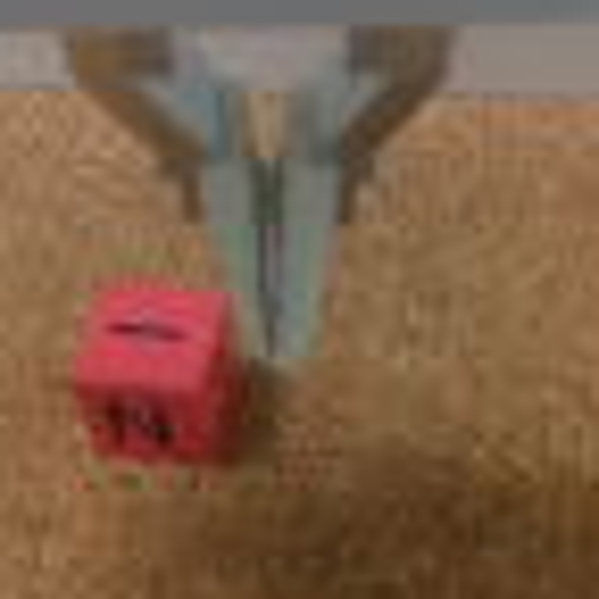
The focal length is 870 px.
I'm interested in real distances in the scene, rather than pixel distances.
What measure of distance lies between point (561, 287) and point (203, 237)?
4.75 inches

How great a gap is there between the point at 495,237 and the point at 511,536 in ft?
0.363

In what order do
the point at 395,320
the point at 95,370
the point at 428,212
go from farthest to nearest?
the point at 428,212, the point at 395,320, the point at 95,370

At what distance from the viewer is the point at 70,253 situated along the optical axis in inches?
11.88

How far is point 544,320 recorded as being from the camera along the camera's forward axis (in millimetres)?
272

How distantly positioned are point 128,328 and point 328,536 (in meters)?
0.075

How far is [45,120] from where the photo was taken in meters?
0.353

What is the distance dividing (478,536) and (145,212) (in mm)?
164

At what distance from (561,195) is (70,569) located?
7.99 inches

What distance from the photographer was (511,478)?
0.236 meters

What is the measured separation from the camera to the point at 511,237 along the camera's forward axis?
29.7 cm

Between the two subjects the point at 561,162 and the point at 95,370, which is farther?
the point at 561,162

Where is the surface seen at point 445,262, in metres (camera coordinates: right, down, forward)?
(0.048, -0.012, 0.291)

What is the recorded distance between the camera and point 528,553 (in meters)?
0.221

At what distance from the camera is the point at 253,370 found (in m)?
0.264

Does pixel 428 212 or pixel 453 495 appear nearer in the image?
pixel 453 495

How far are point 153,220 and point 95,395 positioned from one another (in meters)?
0.104

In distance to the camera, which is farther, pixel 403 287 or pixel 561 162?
pixel 561 162

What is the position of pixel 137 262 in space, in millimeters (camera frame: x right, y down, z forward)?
(-55, -13, 298)

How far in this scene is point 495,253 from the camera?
11.51 inches

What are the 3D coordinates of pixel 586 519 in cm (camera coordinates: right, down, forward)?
(7.4, 5.7, 22.7)

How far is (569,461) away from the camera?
0.238 metres

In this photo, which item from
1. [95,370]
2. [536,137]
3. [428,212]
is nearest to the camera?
[95,370]
